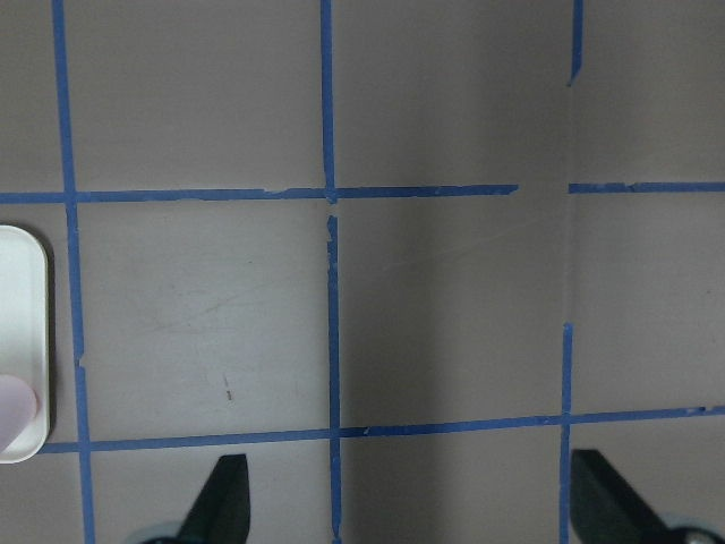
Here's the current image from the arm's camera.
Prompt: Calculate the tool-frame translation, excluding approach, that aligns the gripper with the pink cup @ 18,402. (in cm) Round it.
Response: left: 32 centimetres / down: 9 centimetres

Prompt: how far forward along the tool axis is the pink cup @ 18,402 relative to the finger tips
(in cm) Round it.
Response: 29 centimetres

